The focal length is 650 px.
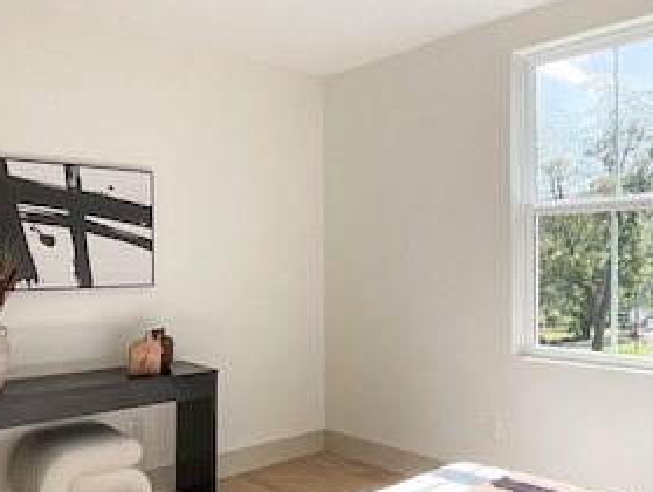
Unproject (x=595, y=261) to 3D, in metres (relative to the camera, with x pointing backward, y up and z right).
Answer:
(-3.15, -0.08, 1.37)

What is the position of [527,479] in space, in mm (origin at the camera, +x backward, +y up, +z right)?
(-2043, -782, 677)

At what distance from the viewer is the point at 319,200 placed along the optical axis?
15.3 feet

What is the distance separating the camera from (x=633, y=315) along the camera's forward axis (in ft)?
9.76

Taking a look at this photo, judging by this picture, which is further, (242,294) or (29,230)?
(242,294)

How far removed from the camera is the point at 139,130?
3.88 metres

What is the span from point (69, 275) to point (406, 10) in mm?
2191

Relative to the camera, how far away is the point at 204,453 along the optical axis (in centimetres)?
364

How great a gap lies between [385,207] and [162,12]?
63.4 inches

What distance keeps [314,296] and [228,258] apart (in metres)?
0.72

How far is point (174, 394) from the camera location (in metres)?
3.43

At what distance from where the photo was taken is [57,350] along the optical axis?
3.55 metres

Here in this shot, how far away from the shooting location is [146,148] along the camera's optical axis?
3.90 m

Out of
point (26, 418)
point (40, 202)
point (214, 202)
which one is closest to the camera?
point (26, 418)

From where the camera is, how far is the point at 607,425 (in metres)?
2.93

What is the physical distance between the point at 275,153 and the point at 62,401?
208 centimetres

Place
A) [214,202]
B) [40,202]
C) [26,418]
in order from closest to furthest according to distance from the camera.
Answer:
[26,418] → [40,202] → [214,202]

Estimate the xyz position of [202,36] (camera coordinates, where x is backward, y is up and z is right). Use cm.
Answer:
(-397, 115, -66)

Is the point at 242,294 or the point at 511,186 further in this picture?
the point at 242,294

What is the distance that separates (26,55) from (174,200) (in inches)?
38.5

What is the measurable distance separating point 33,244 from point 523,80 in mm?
2635

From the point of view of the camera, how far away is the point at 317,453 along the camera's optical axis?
4.44 meters

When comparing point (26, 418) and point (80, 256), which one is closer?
point (26, 418)
